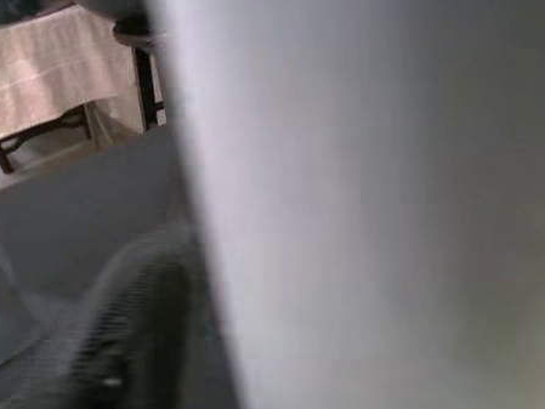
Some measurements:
**Question:** which one is more distant the spot at 211,33 or the spot at 0,87
**Answer:** spot at 0,87

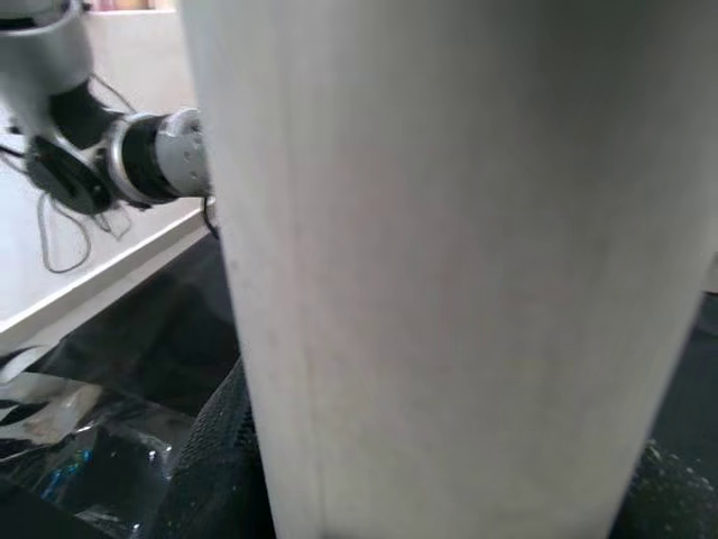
**Question:** which one is more distant the spot at 39,119 or the spot at 378,129
**Answer:** spot at 39,119

